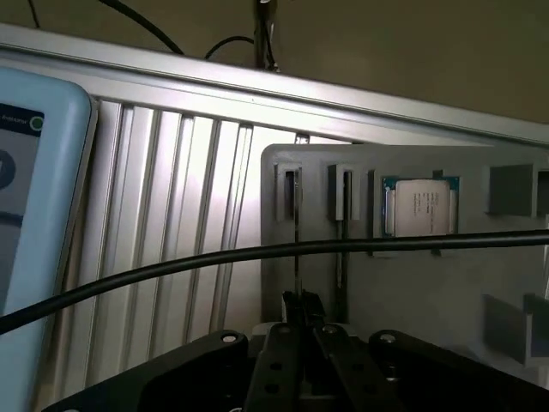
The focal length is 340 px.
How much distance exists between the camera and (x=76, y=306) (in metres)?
0.229

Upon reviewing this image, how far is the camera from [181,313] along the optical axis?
236 millimetres

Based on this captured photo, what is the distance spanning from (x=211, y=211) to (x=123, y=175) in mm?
64

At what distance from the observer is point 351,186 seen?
0.693ft

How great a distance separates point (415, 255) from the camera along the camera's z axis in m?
0.236

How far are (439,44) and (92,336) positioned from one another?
1.277 metres

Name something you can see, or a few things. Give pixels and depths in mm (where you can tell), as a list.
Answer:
- rack (403, 292): 236 mm
- black cable (171, 263)
- square silver processor (420, 206): 222 mm
- ram (297, 232)

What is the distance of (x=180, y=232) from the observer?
0.760ft

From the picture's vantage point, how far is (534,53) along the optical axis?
1.133 metres

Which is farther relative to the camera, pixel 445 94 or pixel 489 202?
pixel 445 94

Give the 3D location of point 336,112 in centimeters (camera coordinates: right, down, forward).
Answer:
(4.4, -6.9, 23.8)

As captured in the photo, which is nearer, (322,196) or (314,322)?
(314,322)

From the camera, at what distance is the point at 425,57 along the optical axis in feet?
3.621

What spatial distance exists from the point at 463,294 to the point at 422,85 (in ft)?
3.428

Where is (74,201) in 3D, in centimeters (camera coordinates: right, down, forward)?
(-11.7, -0.5, 19.6)

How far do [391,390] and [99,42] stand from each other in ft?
0.831

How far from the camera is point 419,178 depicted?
230mm

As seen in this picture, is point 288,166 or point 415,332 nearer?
point 288,166
